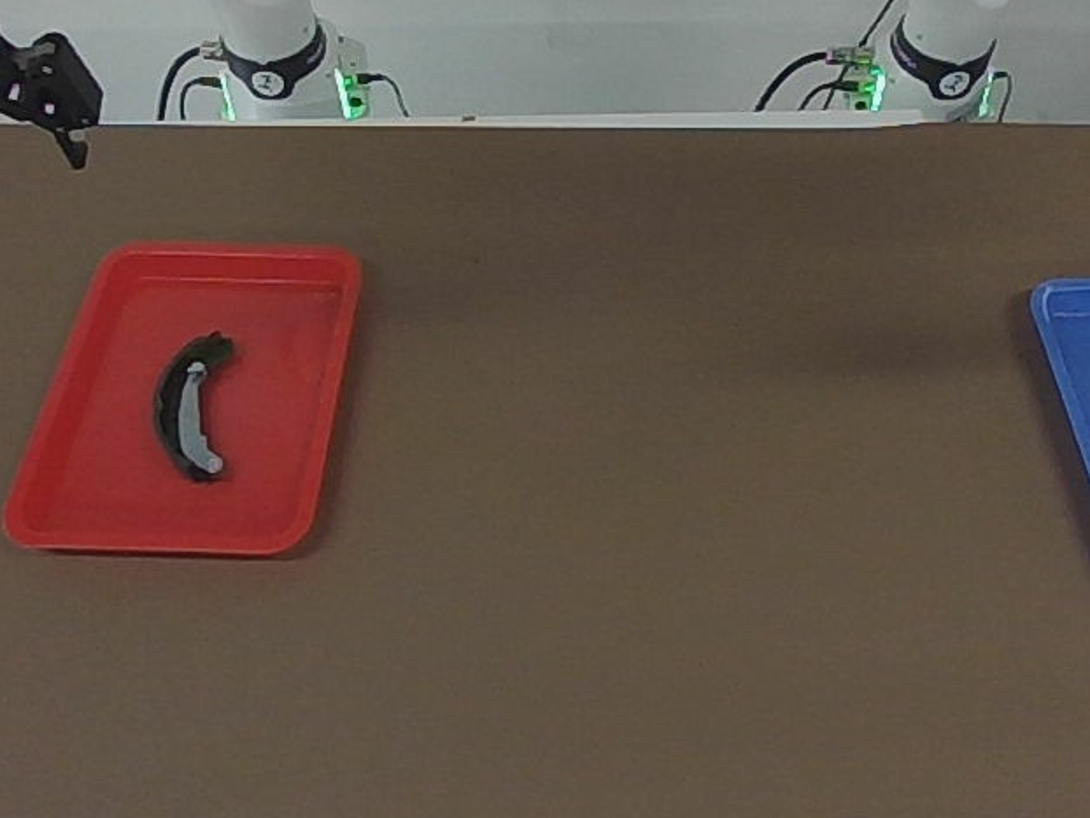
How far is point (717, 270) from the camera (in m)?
1.129
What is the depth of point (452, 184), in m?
1.195
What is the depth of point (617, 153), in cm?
122.6
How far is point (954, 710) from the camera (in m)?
0.865
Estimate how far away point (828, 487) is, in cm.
97.8
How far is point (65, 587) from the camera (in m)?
0.910
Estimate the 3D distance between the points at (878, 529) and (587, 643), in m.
0.278
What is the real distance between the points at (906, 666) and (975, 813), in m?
0.118
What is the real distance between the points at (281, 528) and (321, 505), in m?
0.038
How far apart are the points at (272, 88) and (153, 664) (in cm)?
69.6
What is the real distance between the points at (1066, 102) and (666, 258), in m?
1.324
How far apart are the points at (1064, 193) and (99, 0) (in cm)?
155.6
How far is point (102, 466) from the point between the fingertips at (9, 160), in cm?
34.4
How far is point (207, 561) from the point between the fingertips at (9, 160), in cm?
37.1
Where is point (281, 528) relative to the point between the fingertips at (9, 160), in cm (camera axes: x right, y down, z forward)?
12.2, 28.7, 20.1
